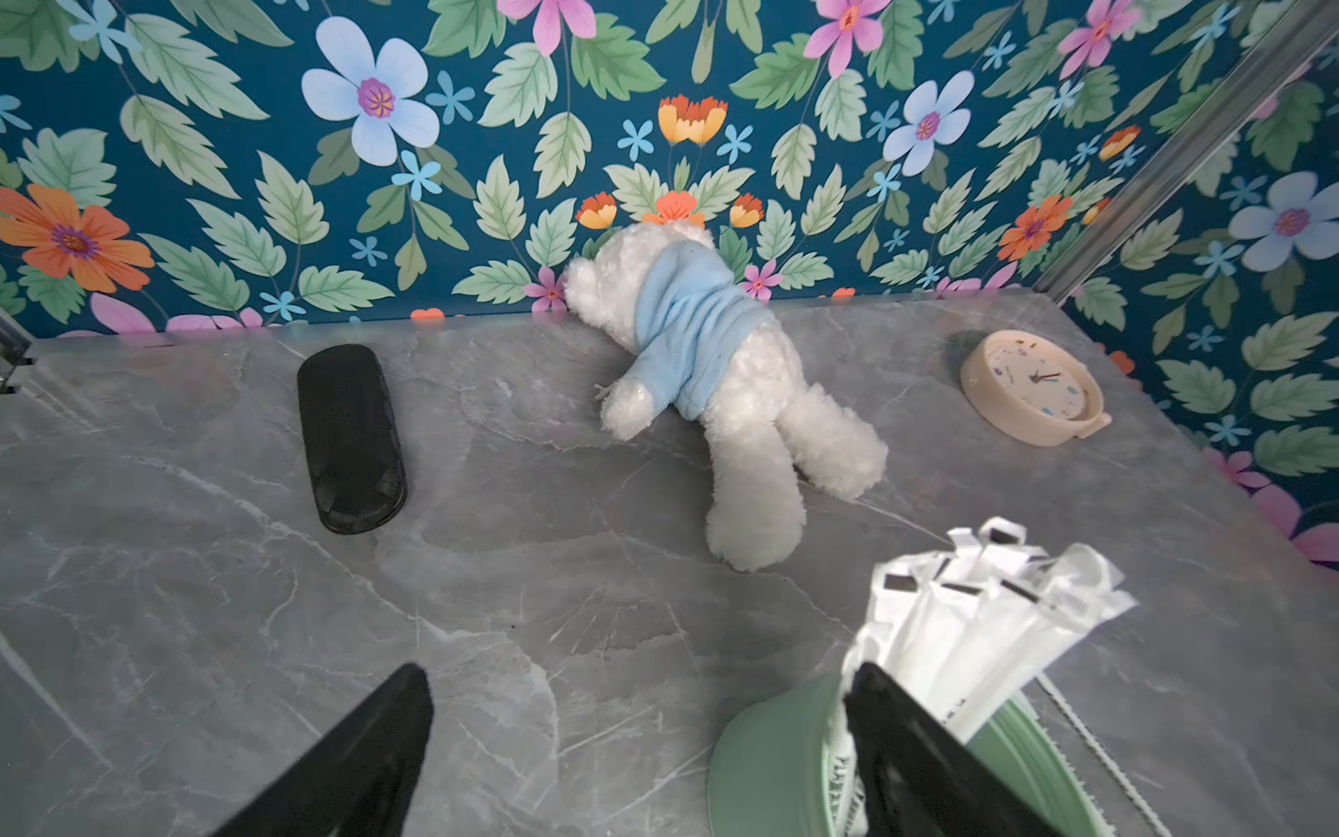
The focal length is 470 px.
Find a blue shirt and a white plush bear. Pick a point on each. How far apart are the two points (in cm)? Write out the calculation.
Blue shirt: pixel (699, 315), depth: about 36.8 cm
White plush bear: pixel (774, 423), depth: about 36.7 cm
Difference across the image: about 9.8 cm
Depth difference = 36.8 - 36.7 = 0.1 cm
Straight-line distance = sqrt(difference across the image^2 + depth difference^2) = sqrt(9.8^2 + 0.1^2) = 9.8 cm
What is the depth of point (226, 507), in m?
0.343
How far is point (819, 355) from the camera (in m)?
0.523
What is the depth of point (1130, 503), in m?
0.464
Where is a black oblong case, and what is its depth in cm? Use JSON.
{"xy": [356, 466], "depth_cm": 33.9}
